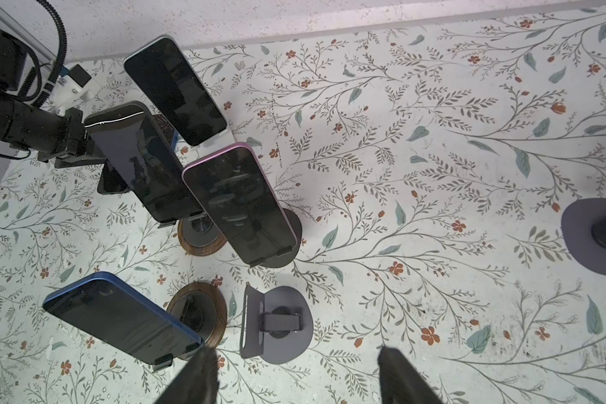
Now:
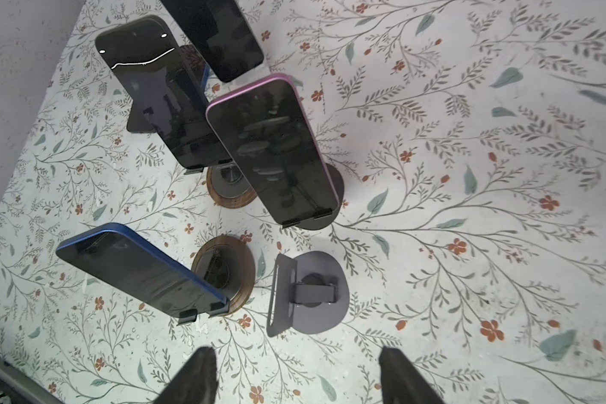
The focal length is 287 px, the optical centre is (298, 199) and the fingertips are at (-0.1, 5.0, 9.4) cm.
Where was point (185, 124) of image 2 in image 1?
[149, 184]
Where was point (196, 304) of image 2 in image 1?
[171, 350]
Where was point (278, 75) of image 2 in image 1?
[240, 144]
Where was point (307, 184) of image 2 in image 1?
[270, 228]
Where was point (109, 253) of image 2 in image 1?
[97, 302]
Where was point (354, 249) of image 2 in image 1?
[314, 280]
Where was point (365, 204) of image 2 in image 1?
[320, 241]
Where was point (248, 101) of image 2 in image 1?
[216, 163]
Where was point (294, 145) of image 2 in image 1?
[257, 196]
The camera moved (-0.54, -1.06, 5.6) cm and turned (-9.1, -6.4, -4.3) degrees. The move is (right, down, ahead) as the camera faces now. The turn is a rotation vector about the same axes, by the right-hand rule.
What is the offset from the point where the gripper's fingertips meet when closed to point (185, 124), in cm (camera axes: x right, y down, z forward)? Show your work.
In image 1: (149, 184)
Lens distortion: small
Without the rotation = (149, 184) rotated by (9.1, 6.4, 4.3) degrees = (188, 130)
Parallax in y = 130 - 124 = 6 px, too small to triangulate
Depth by eye ~ 29.8 cm
Right of the camera ~ -11.8 cm
Down from the camera ~ -7.3 cm
Offset = (right, down, depth) - fingertips = (-11.8, -7.3, 29.8) - (-0.1, 5.0, 9.4) = (-11.7, -12.3, 20.4) cm
Between the fingers? no
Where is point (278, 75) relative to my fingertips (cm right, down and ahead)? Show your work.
In image 1: (240, 144)
Lens distortion: small, but non-square pixels can throw off triangulation
Depth by eye ~ 20.0 cm
Right of the camera ~ -1.4 cm
Down from the camera ~ -8.1 cm
Offset = (right, down, depth) - fingertips = (-1.4, -8.1, 20.0) - (-0.1, 5.0, 9.4) = (-1.3, -13.1, 10.6) cm
Between the fingers? no
